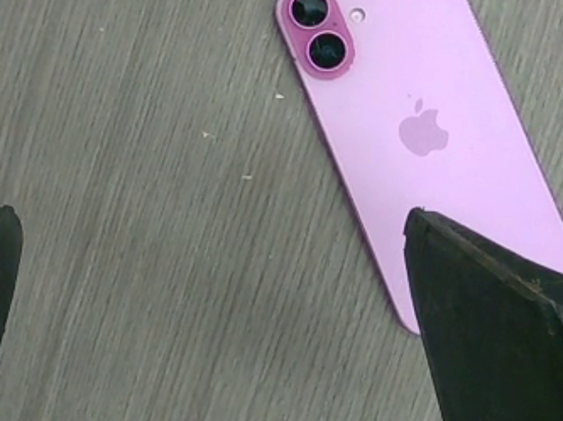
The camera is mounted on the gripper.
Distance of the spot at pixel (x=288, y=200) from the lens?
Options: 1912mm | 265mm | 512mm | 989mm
265mm
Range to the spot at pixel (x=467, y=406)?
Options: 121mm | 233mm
121mm
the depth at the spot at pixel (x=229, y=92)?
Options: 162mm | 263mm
263mm
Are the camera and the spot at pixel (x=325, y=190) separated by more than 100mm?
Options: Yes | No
Yes
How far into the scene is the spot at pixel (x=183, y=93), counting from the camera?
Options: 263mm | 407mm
263mm
